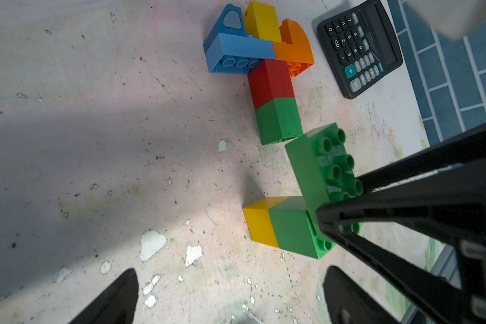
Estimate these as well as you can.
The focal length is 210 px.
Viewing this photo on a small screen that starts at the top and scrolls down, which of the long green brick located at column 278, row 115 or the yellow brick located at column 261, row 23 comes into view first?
the yellow brick
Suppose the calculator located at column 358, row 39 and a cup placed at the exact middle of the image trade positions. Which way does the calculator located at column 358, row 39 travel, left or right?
left
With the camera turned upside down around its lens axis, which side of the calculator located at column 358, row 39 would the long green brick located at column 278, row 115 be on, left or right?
right
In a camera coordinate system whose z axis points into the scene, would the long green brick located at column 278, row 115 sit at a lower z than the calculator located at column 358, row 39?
yes
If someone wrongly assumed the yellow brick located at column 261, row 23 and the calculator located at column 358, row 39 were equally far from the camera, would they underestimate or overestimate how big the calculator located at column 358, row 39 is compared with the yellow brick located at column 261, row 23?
underestimate
